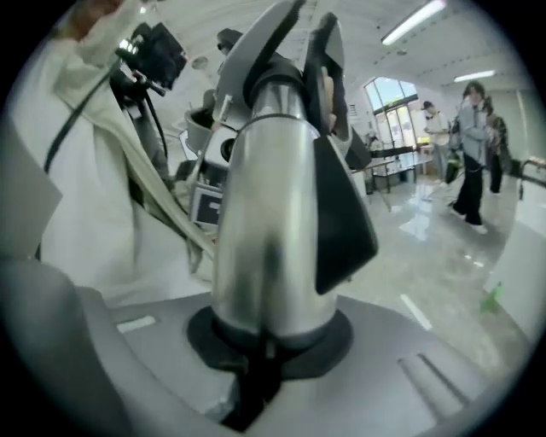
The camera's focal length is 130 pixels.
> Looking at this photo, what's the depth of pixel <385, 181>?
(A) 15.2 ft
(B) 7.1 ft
(B) 7.1 ft
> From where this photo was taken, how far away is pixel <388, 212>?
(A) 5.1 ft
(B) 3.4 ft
(A) 5.1 ft
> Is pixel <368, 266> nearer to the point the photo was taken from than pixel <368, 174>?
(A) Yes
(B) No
(A) Yes
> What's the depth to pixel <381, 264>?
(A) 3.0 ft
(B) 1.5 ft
(A) 3.0 ft
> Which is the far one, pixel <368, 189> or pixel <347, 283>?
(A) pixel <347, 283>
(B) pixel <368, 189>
(B) pixel <368, 189>
